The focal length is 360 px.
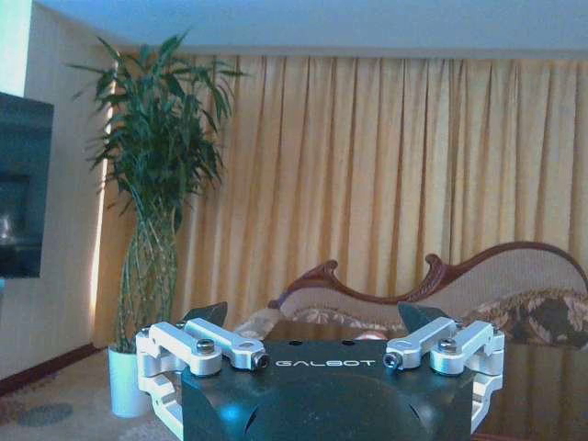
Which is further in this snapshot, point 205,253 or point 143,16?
point 205,253

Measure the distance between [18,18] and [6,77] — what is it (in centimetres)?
34.3

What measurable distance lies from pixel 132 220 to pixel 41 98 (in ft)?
3.148

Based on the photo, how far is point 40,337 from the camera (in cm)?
228.4

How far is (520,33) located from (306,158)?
1482mm

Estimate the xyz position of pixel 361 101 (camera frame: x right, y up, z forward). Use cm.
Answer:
(47.1, 89.1, 259.8)

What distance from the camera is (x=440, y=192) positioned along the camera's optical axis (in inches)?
96.85

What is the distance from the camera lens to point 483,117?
2.514 metres

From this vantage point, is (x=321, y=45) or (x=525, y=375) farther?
(x=321, y=45)

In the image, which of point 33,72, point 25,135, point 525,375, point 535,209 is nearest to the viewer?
point 525,375

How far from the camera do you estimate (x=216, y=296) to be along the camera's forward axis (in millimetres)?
2623

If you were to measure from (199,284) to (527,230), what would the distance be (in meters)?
2.336

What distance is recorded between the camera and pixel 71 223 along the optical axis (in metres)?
2.468

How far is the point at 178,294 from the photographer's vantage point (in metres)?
2.656

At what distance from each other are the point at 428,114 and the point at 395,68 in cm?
41.3

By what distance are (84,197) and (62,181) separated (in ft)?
0.745

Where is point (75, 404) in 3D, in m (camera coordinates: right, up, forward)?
(-1.231, -1.004, 2.002)

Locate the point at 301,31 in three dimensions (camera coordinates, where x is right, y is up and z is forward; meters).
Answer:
(0.036, 1.205, 2.238)

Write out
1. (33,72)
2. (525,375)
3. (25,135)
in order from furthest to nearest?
(33,72), (25,135), (525,375)

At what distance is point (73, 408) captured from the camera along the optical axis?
6.427 ft

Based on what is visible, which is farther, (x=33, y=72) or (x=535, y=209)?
(x=535, y=209)

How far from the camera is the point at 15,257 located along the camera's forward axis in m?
1.822

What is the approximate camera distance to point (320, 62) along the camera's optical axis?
264.7cm
